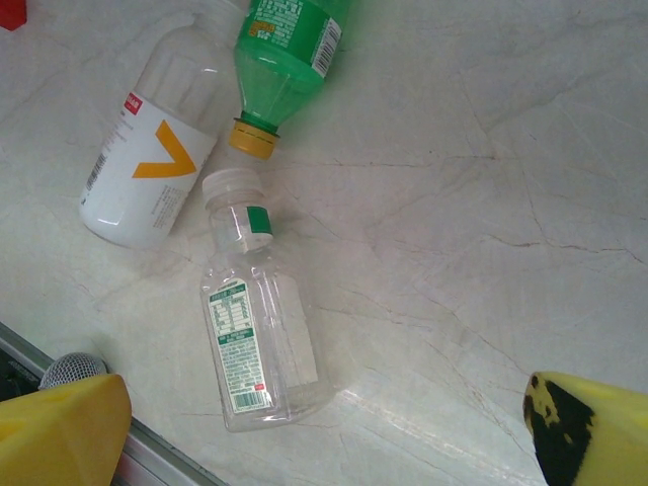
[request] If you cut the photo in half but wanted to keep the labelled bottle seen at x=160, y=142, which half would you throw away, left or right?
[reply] right
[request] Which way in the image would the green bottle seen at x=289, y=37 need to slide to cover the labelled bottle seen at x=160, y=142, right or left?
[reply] left
